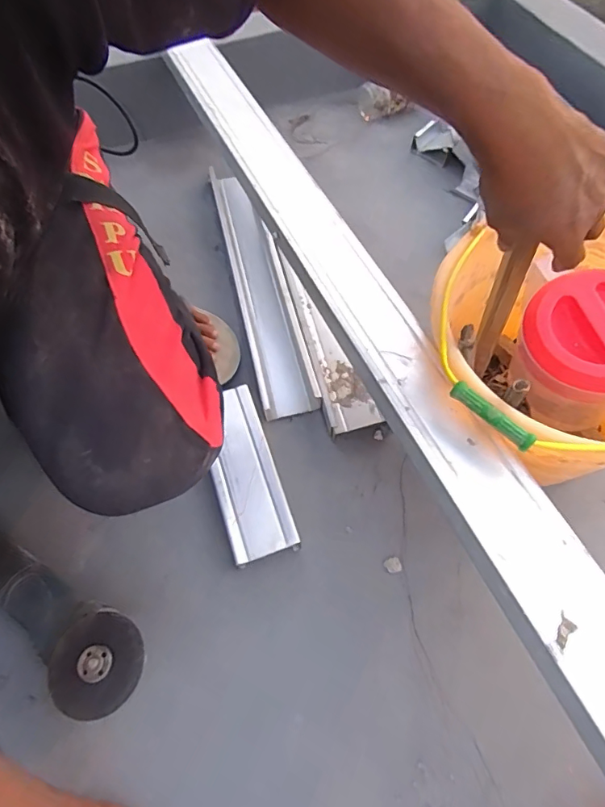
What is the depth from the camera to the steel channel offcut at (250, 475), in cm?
58.5
